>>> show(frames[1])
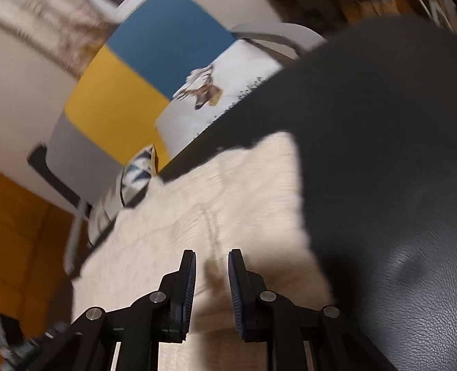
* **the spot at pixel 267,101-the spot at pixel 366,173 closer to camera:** spot at pixel 366,173
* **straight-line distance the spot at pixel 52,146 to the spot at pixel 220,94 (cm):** 96.6
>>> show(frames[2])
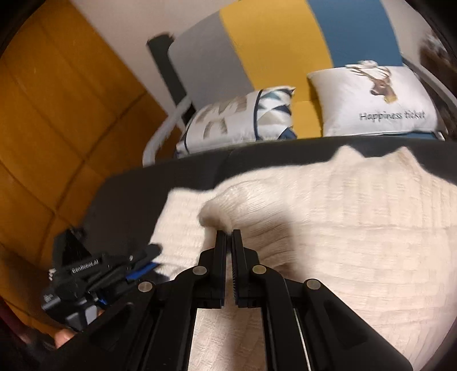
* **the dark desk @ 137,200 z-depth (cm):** 48.0
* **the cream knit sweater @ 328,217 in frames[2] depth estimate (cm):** 18.2
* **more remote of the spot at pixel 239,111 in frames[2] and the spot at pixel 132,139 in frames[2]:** spot at pixel 132,139 in frames[2]
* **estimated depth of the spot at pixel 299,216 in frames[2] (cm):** 20.0
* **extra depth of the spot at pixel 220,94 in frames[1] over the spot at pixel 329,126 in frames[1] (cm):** 42.0
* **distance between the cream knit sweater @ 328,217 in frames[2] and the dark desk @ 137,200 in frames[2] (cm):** 48.6
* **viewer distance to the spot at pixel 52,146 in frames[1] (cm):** 84.9
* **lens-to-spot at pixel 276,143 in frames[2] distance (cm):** 33.2
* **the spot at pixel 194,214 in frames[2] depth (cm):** 26.1
